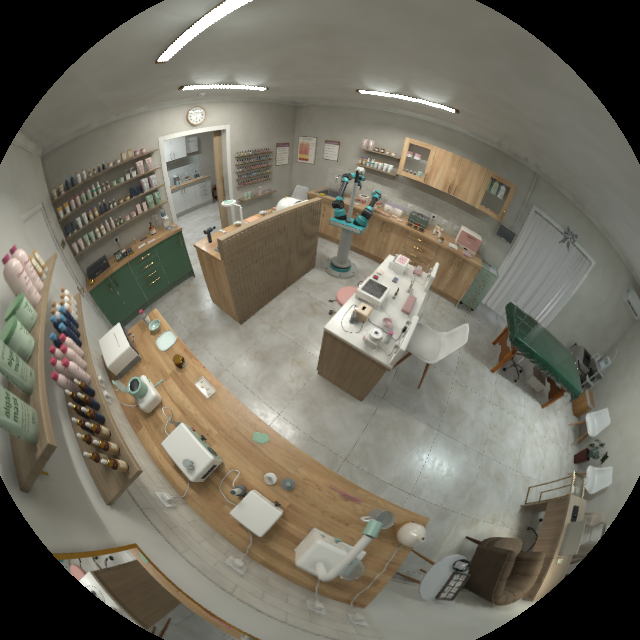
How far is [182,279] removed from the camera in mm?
2760

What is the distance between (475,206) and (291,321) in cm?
300.8

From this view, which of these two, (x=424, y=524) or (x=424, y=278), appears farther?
(x=424, y=278)

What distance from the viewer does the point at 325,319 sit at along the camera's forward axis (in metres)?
2.60

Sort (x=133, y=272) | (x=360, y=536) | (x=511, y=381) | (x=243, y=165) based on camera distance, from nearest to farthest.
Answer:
1. (x=360, y=536)
2. (x=133, y=272)
3. (x=511, y=381)
4. (x=243, y=165)

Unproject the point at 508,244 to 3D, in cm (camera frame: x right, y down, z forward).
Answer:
(298.2, -119.4, 231.5)

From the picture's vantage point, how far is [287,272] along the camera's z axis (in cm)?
268.5

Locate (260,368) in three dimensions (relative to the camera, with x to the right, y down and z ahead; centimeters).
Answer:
(-60.6, 49.4, 209.0)

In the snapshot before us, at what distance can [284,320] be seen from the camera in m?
2.53

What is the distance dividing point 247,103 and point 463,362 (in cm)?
501.8

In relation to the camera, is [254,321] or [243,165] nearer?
[254,321]

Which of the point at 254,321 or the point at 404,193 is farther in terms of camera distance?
the point at 404,193

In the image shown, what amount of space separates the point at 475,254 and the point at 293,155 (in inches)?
154.42

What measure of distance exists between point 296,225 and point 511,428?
3.76m

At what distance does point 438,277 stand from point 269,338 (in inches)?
104.02

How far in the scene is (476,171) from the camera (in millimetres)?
1829

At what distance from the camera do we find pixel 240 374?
201.7 cm

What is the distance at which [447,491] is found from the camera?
1341mm

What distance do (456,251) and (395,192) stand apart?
4.729ft

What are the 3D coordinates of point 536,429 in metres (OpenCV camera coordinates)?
(3.139, 1.588, 1.656)

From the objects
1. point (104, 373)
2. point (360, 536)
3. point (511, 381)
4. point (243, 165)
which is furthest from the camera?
point (243, 165)

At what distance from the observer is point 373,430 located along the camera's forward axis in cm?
177.9

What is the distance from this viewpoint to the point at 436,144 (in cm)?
209.5
